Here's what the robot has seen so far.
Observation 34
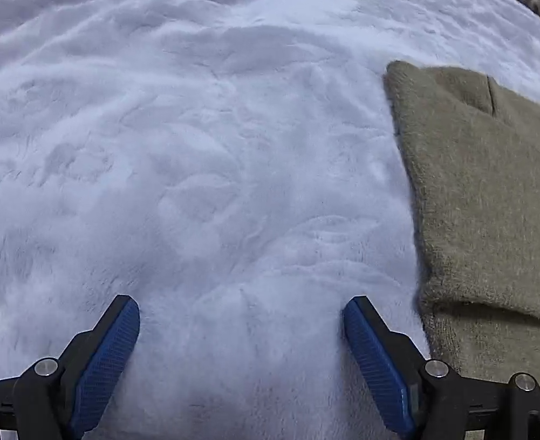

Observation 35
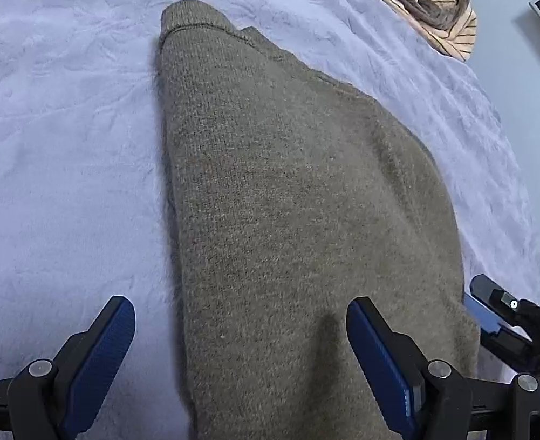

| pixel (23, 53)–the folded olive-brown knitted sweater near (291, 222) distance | 17.0 cm |
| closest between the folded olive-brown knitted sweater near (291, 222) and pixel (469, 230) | the folded olive-brown knitted sweater near (291, 222) |
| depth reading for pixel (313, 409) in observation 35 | 12.2 cm |
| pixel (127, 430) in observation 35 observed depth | 10.9 cm |
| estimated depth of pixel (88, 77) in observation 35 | 14.9 cm |
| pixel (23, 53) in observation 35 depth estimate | 13.0 cm |
